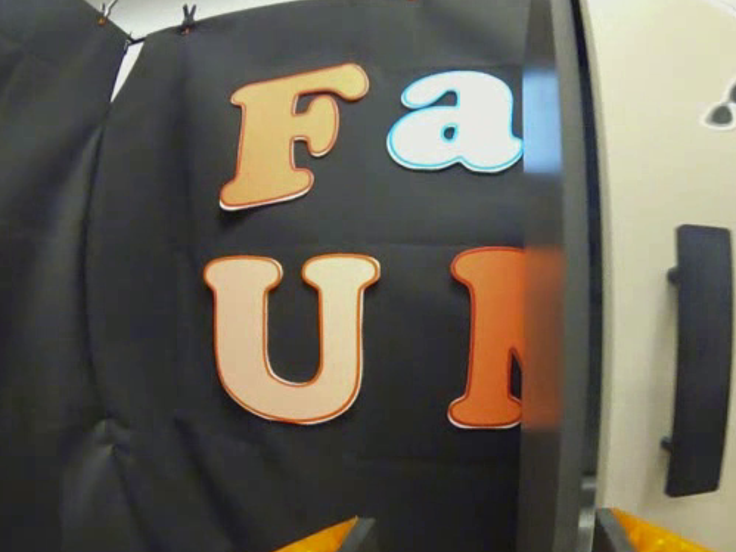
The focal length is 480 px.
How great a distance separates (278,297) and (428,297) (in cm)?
25.2

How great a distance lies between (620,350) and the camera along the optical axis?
0.742ft

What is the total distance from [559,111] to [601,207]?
0.265 ft

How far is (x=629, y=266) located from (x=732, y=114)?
150 millimetres

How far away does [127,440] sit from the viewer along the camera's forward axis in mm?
777

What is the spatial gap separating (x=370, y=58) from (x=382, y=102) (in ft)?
0.464

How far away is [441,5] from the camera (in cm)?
86.9

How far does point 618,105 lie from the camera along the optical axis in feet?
0.808

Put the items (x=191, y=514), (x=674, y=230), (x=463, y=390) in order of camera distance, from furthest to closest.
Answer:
(x=191, y=514) → (x=463, y=390) → (x=674, y=230)

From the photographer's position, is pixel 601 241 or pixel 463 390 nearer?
pixel 601 241

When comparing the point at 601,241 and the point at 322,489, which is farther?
the point at 322,489

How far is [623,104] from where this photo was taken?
0.246m

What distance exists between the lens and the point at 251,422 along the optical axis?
781mm

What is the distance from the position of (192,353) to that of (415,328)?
415 millimetres

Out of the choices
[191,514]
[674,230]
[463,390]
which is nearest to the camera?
[674,230]

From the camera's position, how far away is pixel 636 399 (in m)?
0.220

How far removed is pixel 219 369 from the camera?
0.795 metres

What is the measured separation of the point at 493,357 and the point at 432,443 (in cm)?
18.3

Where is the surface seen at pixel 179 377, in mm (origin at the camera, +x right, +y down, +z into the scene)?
(-364, 203, 822)

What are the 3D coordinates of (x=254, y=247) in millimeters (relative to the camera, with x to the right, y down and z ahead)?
(-199, -57, 803)

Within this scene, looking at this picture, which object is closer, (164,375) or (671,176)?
(671,176)

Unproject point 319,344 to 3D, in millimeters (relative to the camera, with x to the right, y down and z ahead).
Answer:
(-81, 123, 753)

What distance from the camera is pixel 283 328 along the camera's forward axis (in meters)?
0.772
